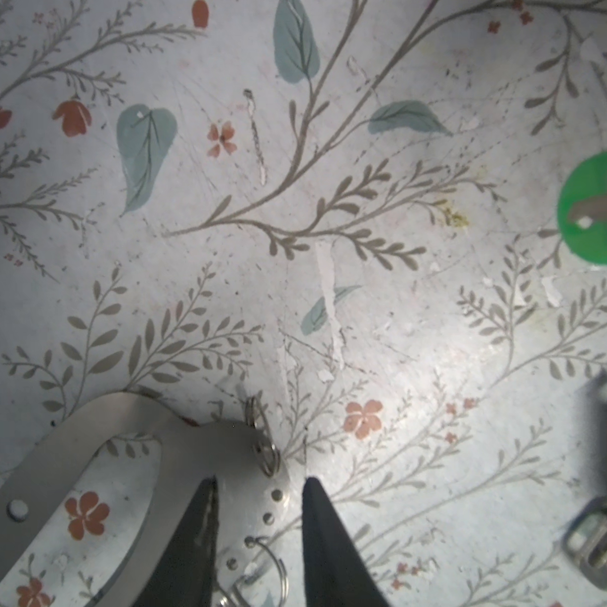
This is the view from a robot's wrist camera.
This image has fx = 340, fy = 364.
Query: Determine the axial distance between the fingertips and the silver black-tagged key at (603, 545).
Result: 1.0 centimetres
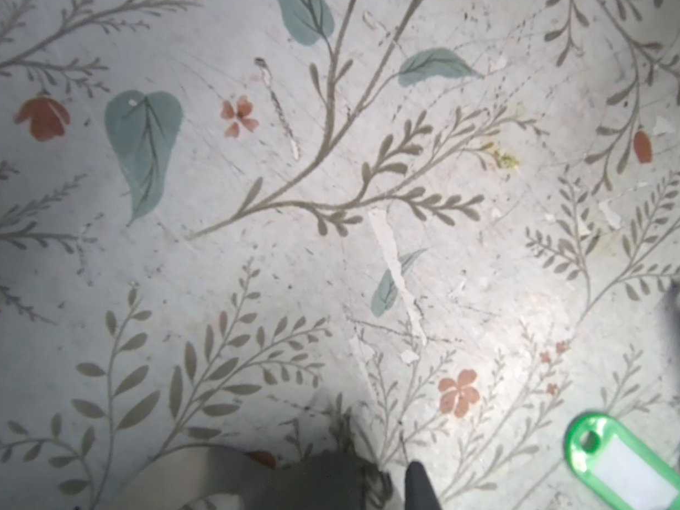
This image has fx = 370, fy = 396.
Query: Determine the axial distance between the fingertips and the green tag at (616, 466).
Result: 2.2 centimetres
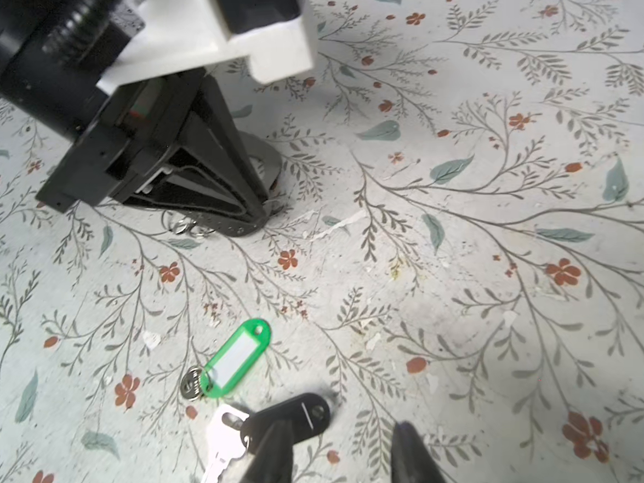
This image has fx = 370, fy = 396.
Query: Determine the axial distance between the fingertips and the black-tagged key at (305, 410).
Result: 7.1 centimetres
